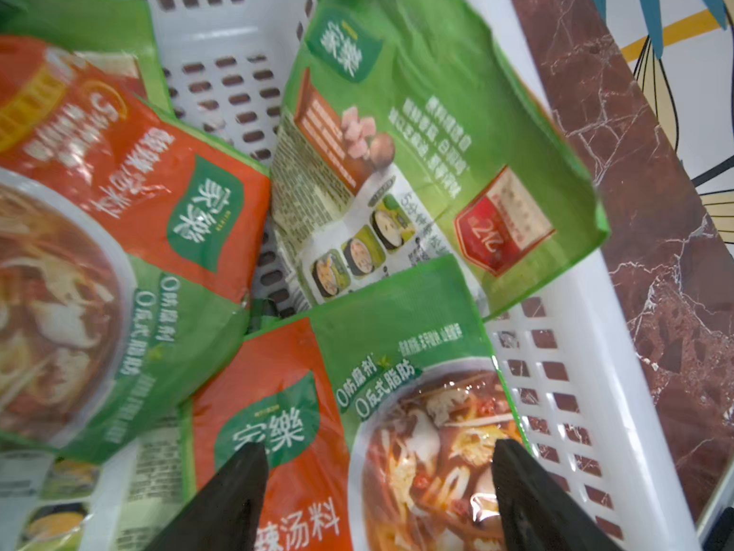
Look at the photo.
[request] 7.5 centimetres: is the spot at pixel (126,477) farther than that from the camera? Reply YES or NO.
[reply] YES
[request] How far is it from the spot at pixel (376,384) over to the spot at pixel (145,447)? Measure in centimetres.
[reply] 9.8 centimetres
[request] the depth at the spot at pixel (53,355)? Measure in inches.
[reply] 4.5 inches
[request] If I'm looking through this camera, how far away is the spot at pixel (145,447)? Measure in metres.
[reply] 0.134 metres
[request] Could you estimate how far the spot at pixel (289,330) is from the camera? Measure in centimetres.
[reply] 13.9 centimetres
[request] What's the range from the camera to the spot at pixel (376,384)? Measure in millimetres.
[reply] 120 millimetres
